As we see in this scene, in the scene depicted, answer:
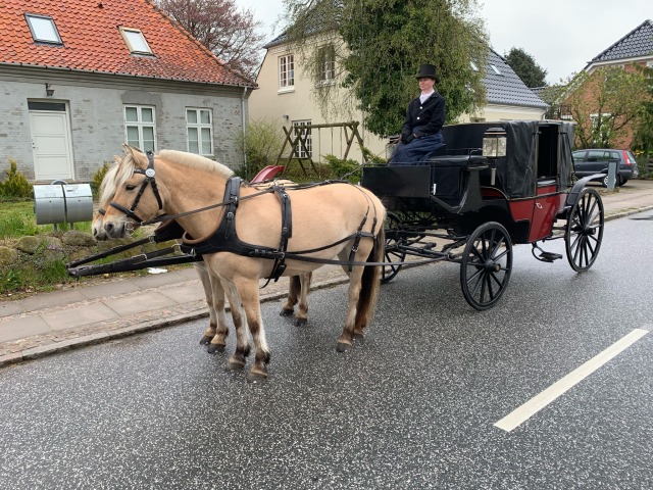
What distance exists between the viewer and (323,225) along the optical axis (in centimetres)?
424

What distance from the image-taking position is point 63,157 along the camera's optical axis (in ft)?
48.4

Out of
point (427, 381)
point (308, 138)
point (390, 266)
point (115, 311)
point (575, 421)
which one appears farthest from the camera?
point (308, 138)

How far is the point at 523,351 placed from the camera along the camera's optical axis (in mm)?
4500

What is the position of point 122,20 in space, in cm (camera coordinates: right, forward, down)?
(-684, 1648, -753)

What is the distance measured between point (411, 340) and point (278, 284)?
250cm

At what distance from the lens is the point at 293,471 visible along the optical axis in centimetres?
286

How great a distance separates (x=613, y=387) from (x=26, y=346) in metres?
5.09

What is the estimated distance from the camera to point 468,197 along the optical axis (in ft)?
18.0

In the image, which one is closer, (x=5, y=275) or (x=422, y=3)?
(x=5, y=275)

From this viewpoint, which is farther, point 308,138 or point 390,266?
point 308,138

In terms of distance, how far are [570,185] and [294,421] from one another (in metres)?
5.76

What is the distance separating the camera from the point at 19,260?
19.9ft

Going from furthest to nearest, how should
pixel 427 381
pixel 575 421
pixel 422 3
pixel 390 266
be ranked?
pixel 422 3 > pixel 390 266 > pixel 427 381 > pixel 575 421

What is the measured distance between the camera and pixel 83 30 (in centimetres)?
1530

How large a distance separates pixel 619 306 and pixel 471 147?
8.63 feet

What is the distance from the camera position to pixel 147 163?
362cm

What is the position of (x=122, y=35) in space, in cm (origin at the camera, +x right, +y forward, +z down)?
(-666, 1606, -686)

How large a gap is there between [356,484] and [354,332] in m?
2.19

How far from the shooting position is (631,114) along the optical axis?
24.3 metres

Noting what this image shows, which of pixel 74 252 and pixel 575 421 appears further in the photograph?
pixel 74 252

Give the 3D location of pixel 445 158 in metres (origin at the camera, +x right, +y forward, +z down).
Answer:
(1.44, 5.93, -1.04)

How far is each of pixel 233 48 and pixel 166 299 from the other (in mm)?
27595
